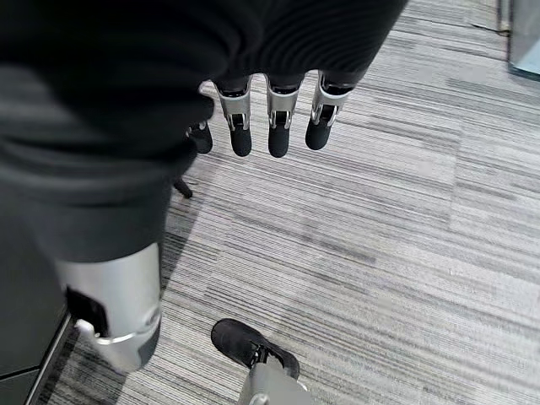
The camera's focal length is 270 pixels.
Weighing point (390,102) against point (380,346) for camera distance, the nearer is point (380,346).
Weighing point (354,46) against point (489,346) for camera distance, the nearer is point (354,46).
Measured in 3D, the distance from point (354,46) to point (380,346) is 57 cm.
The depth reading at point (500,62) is 68 cm.
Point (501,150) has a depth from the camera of 61 cm.
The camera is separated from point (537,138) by 61 cm.
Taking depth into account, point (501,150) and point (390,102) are 27 cm apart.
